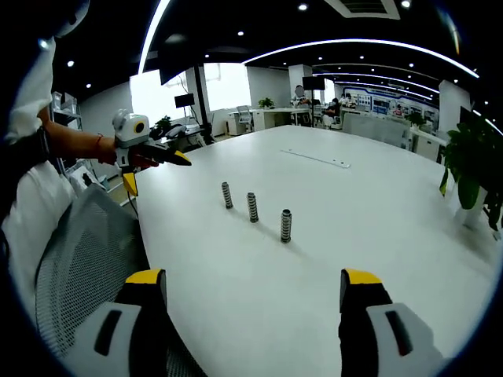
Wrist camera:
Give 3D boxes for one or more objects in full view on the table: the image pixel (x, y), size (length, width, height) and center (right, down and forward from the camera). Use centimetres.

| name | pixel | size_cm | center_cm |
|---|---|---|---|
| metal spring | [286, 215] | [1.3, 1.0, 5.6] | [5.2, 6.0, 24.2] |

